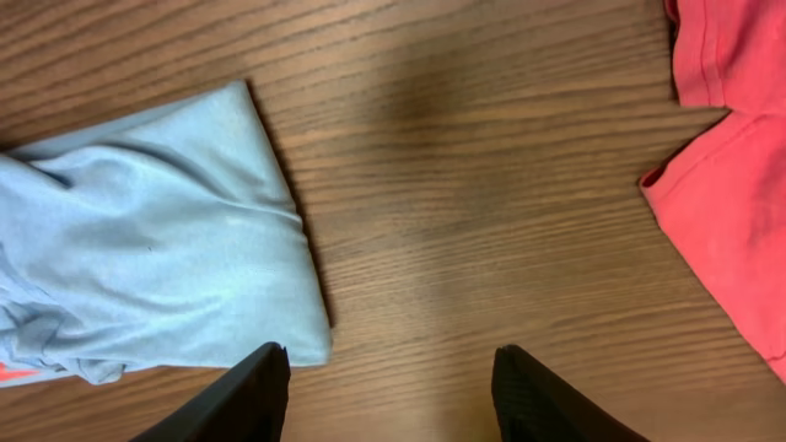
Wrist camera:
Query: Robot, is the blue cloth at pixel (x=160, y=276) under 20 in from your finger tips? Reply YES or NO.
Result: YES
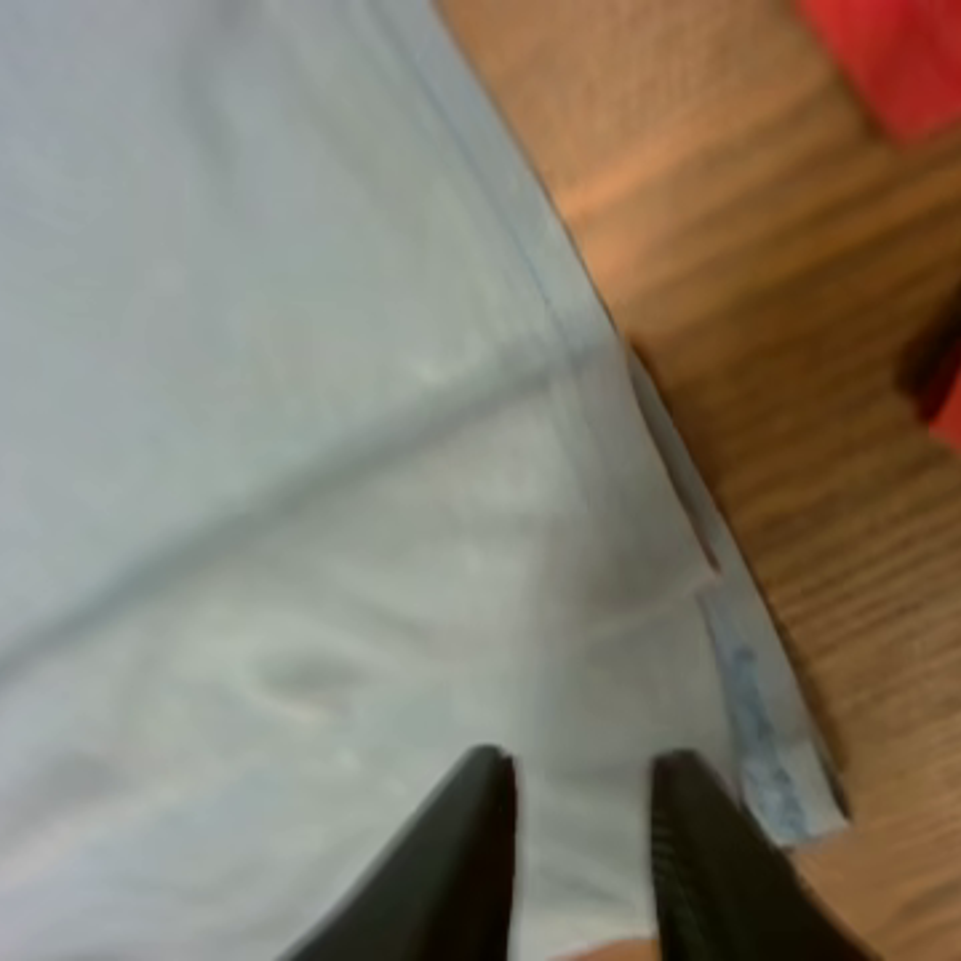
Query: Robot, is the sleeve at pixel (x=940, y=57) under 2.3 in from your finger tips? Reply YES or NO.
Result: NO
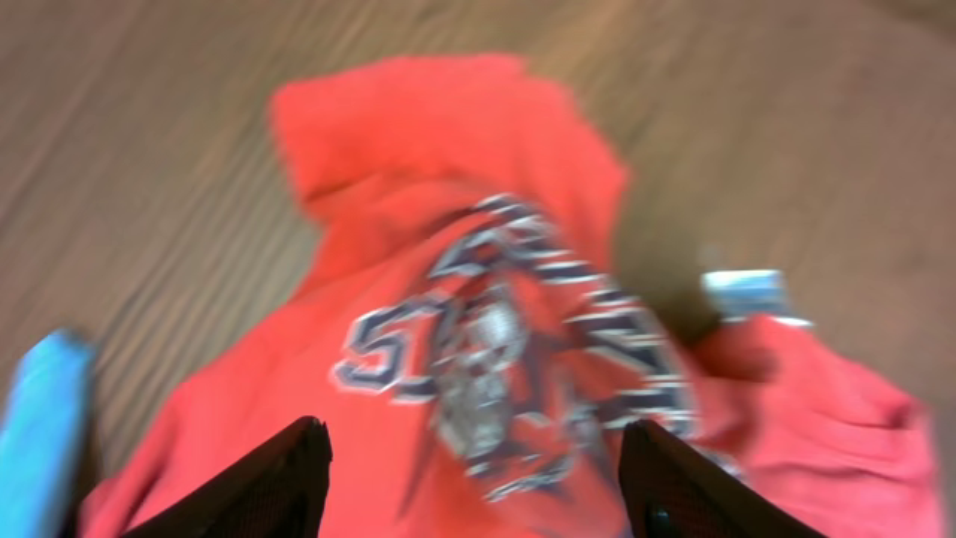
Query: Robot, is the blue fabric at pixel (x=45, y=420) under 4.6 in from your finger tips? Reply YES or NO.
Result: NO
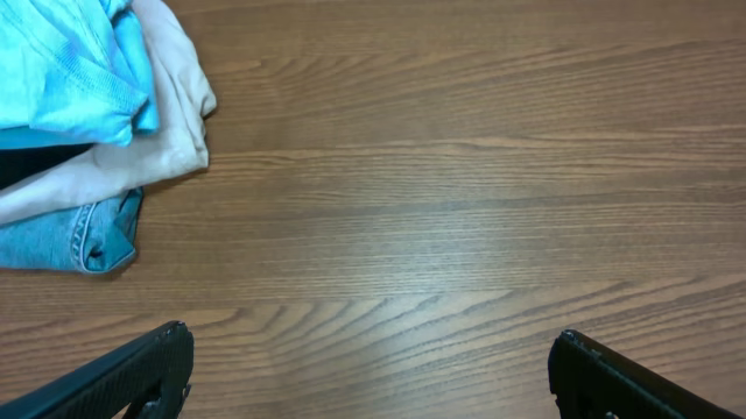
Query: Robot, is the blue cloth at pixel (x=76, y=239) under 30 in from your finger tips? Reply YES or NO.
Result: YES
